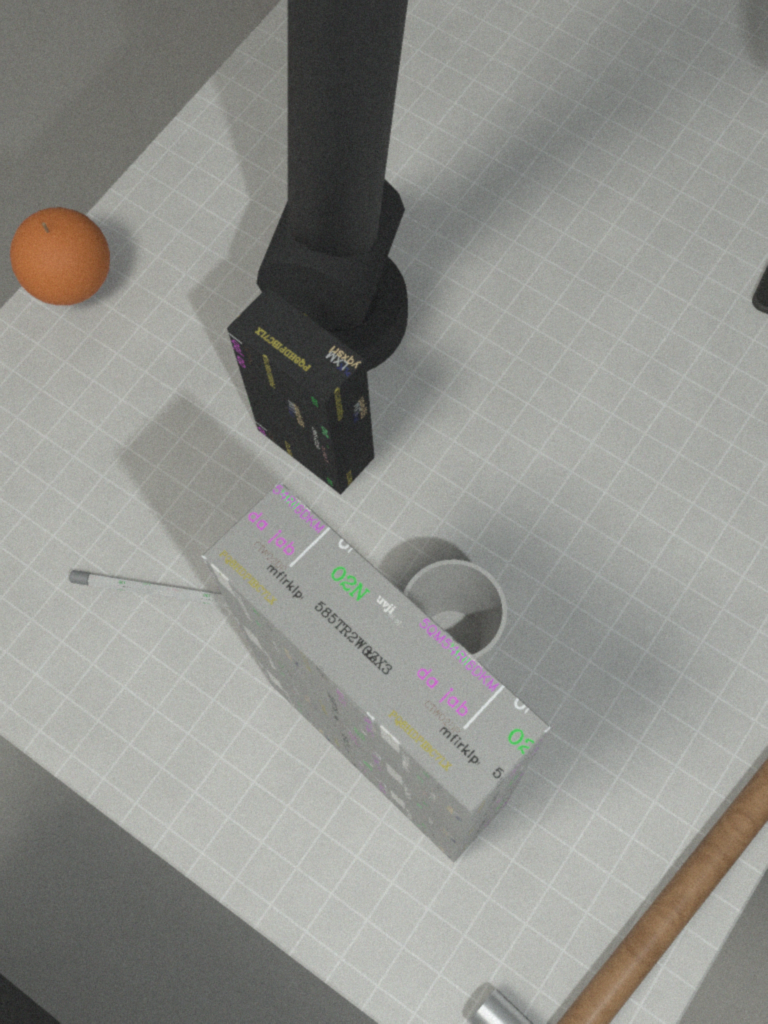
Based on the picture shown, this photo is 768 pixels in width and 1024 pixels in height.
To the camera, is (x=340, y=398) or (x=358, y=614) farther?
(x=340, y=398)

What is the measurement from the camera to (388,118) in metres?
0.702

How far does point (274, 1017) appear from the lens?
1632 mm

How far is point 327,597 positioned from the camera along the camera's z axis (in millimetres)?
571

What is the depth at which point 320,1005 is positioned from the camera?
1.636 m

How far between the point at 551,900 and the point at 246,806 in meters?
0.216

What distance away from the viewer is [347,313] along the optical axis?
852 mm

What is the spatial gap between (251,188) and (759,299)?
425 mm

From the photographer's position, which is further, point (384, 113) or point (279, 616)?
point (384, 113)

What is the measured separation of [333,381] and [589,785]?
0.329m

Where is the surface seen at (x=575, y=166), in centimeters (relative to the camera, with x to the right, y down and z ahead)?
(16.1, -29.0, 100.5)

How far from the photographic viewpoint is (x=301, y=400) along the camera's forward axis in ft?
2.583

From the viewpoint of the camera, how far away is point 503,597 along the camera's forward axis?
31.13 inches

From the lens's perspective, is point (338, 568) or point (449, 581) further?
point (449, 581)

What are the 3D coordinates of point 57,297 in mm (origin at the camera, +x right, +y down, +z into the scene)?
(-254, -167, 932)

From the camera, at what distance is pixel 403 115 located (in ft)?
3.373

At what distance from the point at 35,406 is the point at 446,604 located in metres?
0.361
